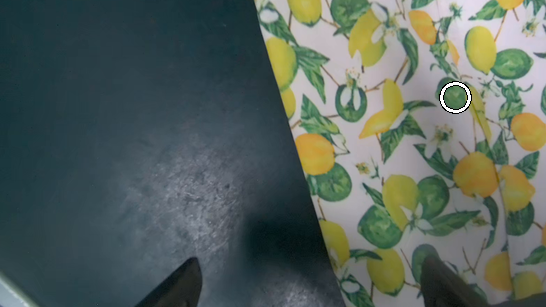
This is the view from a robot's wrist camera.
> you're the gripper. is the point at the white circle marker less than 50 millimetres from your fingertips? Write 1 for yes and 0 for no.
0
